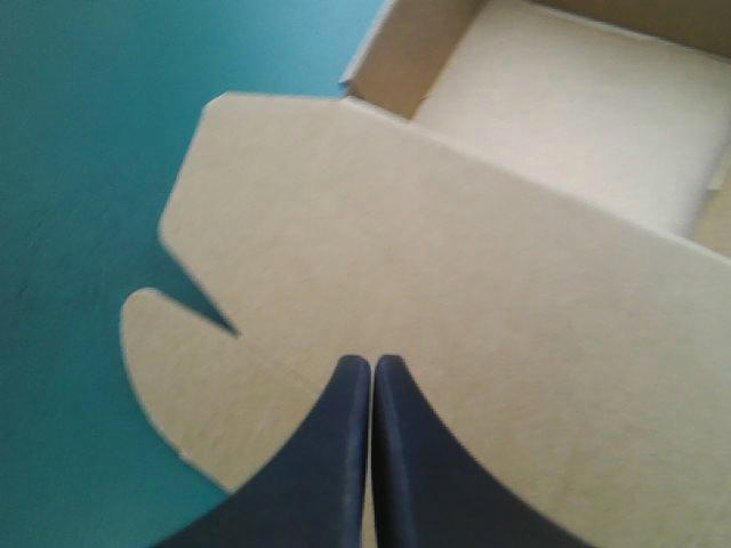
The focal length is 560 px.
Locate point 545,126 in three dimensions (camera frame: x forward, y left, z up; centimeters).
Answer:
(43.3, -13.8, 9.3)

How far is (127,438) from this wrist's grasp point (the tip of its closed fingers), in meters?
0.359

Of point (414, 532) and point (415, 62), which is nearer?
point (414, 532)

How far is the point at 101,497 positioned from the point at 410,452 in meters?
0.405

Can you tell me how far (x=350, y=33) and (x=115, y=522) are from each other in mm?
429

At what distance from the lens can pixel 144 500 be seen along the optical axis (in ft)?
1.306

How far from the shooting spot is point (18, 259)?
49.8 cm

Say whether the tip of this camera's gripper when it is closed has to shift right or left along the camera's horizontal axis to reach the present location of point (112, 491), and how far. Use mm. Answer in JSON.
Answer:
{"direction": "left", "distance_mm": 180}

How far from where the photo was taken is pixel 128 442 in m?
0.416

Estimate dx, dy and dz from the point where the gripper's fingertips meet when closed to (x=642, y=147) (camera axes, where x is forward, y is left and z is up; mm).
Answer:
(287, -199, 104)

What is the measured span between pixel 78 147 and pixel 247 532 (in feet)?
1.794

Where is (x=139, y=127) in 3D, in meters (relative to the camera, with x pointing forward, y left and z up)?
(0.522, 0.206, 0.111)

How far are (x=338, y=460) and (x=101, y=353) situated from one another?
424 mm

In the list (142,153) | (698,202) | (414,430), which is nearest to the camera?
(414,430)

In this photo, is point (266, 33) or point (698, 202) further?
point (266, 33)

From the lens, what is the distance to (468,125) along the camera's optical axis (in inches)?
17.64

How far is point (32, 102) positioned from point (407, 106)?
381mm

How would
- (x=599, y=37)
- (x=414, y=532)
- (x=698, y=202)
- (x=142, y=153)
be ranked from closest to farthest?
(x=414, y=532)
(x=698, y=202)
(x=599, y=37)
(x=142, y=153)

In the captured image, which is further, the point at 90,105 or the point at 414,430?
the point at 90,105

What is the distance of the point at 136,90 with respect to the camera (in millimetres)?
538

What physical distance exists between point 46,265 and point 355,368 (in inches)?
18.36

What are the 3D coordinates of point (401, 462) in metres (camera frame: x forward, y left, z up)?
(0.080, -0.005, -0.030)

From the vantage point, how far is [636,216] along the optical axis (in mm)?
393

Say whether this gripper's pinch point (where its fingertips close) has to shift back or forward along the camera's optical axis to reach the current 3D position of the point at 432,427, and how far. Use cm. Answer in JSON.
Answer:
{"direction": "back", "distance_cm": 3.3}

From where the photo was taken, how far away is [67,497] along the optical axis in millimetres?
410

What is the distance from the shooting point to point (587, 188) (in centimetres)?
40.8

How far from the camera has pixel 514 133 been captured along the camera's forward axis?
43.7 cm
